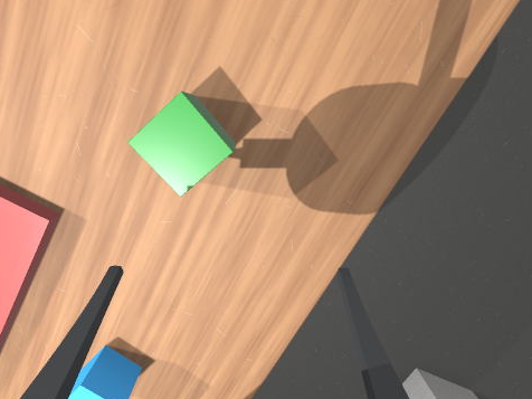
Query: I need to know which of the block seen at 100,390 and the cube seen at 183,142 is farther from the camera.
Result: block
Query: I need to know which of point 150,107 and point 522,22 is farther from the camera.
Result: point 522,22
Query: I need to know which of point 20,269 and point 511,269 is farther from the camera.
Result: point 511,269
